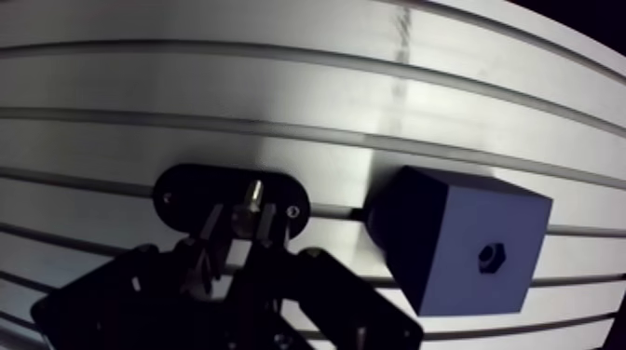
Find a bolt and give the pixel. (255,193)
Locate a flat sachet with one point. No flat sachet in this image
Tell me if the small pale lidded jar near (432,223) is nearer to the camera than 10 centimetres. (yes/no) Not visible
Locate a blue block and estimate the distance from the camera (cm). (448,233), 17.2 centimetres
